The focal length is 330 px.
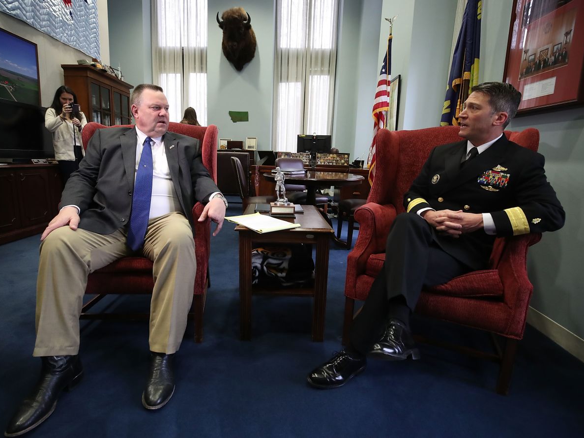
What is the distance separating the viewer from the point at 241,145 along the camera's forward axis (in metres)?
6.57

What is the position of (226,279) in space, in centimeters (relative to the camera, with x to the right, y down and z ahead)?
(-47, 44, 235)

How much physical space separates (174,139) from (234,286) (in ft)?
3.48

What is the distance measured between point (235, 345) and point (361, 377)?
1.94 ft

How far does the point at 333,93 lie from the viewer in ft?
23.1

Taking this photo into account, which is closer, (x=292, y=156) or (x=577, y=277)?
(x=577, y=277)

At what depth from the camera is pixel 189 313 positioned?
1597mm

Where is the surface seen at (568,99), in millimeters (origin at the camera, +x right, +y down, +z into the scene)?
(1330, -578, 1591)

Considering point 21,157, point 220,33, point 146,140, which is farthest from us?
point 220,33

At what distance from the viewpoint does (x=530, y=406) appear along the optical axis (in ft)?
4.04

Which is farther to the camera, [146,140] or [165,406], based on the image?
[146,140]

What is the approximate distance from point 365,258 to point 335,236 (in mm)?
2033

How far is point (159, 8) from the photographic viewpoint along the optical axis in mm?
6810

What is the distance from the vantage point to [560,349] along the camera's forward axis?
1.62m

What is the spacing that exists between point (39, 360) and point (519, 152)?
2224mm

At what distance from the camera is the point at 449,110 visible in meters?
2.68

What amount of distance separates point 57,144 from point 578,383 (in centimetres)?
454

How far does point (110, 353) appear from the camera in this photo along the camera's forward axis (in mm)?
1443

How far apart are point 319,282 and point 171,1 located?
7607mm

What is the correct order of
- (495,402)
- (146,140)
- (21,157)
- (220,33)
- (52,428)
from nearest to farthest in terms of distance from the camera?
1. (52,428)
2. (495,402)
3. (146,140)
4. (21,157)
5. (220,33)

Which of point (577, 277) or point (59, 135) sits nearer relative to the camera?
point (577, 277)

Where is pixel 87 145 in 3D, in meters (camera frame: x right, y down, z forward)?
(-1.02, -0.36, 1.60)

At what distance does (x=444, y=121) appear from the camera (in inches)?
108
